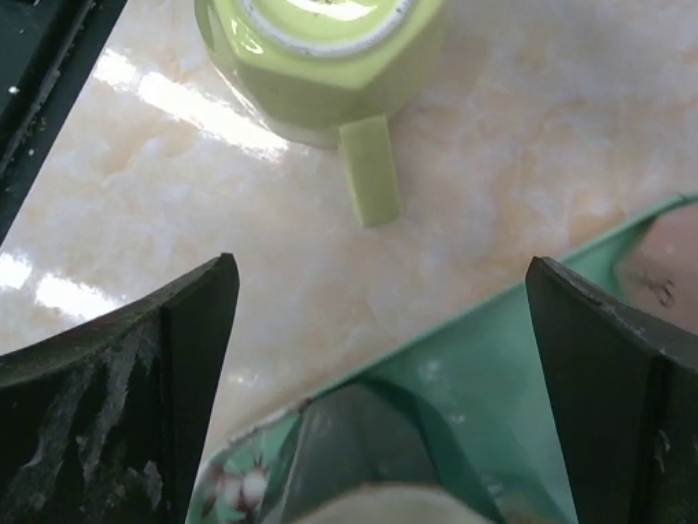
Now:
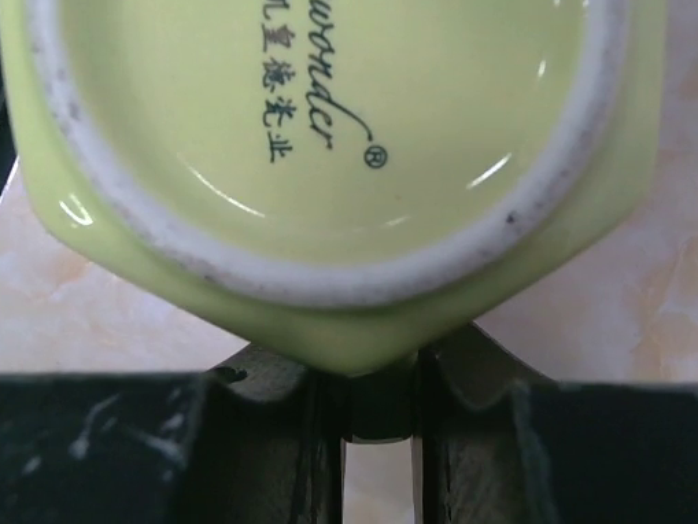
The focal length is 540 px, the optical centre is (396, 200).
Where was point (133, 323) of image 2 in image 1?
[158, 202]
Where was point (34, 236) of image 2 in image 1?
[91, 140]
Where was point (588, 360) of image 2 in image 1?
[465, 229]
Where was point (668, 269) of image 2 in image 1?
[512, 170]
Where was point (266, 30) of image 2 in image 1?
out of view
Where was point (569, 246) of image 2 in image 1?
[426, 70]
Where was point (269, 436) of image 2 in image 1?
on the gripper
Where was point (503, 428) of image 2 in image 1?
on the gripper
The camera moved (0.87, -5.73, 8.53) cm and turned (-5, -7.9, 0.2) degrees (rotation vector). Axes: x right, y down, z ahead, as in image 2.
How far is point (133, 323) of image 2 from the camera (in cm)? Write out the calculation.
Same point in image 1: (158, 202)
Lens distortion: small
With the camera's turn undone = (158, 202) rotated by (5, 7.9, -0.2) degrees = (242, 156)
Disparity in y = 156 - 323 = -167 px
Pixels from centre = 156 - 200 = -44 px
Depth = (focal length * move down - pixels from centre * move ahead) / disparity = (540 * (-5.73) - (-44) * 8.53) / (-167) = (-3094.2 - (-375.32)) / (-167) = -2718.88 / (-167) = 16.3 cm
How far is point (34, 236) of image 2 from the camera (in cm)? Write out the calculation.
Same point in image 1: (91, 140)
Lens distortion: small
With the camera's turn undone = (91, 140) rotated by (5, 7.9, -0.2) degrees = (179, 98)
Disparity in x = 179 - 34 = 145 px
Pixels from centre = 179 - 396 = -217 px
Depth = (focal length * move right - pixels from centre * move ahead) / disparity = (540 * 0.87 - (-217) * 8.53) / 145 = (469.8 - (-1851.01)) / 145 = 2320.81 / 145 = 16.0 cm
